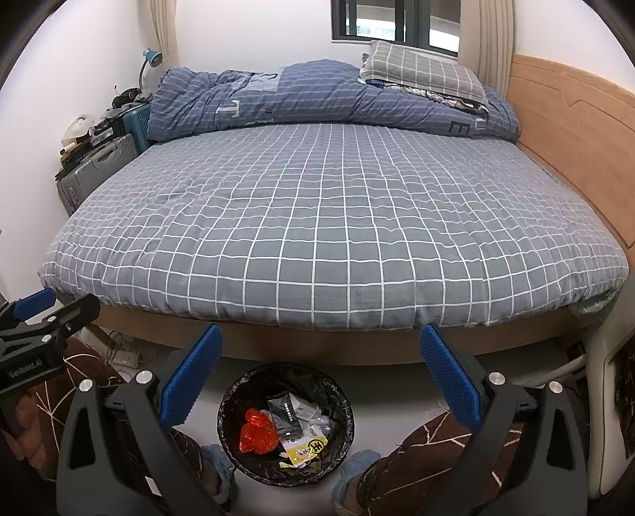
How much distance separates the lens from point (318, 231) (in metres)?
0.396

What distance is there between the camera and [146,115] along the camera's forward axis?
2.882 ft

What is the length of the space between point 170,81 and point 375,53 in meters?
1.005

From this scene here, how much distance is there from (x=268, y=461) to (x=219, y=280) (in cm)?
44.5

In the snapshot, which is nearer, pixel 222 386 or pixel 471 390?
pixel 471 390

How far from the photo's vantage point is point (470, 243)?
380 millimetres

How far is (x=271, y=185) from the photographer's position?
1.727 feet

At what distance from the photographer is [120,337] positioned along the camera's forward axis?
0.746 meters

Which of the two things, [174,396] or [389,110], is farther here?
[389,110]

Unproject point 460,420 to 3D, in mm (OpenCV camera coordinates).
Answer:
(49, 58, 63)

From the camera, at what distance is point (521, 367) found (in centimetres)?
63.9

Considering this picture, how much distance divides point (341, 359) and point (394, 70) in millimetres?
1196

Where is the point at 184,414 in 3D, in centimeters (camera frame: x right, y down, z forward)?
(-5.0, 5.6, 6.4)

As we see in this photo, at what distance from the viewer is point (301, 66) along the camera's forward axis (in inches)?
36.02

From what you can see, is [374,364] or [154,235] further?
[374,364]

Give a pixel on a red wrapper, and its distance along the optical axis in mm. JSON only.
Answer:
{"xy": [256, 431], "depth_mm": 424}

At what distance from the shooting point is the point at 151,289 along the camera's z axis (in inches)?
13.50

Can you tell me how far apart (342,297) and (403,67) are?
1.136m

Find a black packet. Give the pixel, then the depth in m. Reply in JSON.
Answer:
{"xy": [284, 415], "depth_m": 0.496}

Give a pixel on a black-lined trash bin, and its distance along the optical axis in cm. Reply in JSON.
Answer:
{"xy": [231, 401], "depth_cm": 43.5}

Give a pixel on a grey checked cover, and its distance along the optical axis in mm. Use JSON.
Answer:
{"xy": [333, 214], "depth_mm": 437}

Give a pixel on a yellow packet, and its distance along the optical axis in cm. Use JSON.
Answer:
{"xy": [307, 447], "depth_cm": 48.1}
